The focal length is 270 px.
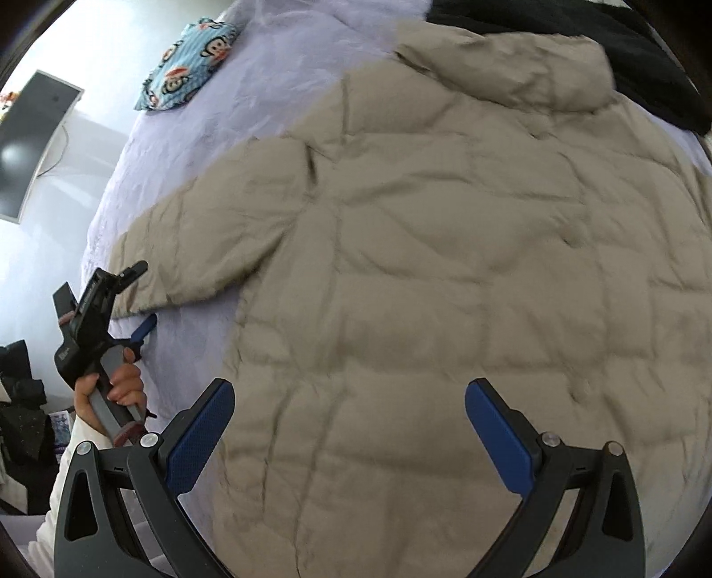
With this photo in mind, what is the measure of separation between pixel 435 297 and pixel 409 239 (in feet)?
0.150

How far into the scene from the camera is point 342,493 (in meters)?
0.160

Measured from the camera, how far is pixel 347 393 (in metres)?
0.175

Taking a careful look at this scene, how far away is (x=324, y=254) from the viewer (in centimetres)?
20.1

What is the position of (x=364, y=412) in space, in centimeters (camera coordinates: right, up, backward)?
(1.1, -7.3, -16.8)

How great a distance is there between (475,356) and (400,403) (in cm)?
5.7

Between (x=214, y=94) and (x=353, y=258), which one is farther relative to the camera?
(x=214, y=94)

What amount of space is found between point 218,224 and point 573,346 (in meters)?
0.341

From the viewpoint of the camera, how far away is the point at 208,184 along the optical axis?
0.287 m

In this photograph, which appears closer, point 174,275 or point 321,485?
point 321,485

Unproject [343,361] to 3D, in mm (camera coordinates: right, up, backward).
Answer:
(-3, -40, -180)

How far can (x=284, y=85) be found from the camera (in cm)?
28.1

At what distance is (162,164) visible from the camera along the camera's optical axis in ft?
1.192

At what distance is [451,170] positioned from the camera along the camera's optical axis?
0.591 feet

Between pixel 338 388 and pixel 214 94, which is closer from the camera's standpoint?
pixel 338 388

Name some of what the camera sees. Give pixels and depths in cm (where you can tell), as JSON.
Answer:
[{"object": "black garment", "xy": [623, 54]}, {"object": "pale lilac cover", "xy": [187, 147], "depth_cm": 33.6}, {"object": "blue cartoon-print pillow", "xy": [187, 62]}, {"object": "dark screen", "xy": [31, 138]}, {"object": "beige quilted puffer jacket", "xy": [445, 276], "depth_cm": 16.9}]

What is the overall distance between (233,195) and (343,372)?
0.221 metres

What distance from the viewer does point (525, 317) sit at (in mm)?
150
